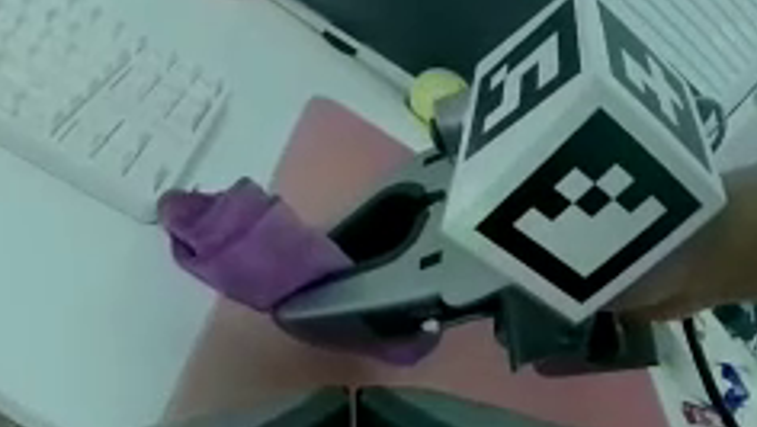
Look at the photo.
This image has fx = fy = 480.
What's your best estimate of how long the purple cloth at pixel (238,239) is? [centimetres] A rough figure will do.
8 cm.
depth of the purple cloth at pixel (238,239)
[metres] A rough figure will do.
0.22 m.
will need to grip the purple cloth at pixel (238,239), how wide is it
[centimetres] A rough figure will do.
5 cm.
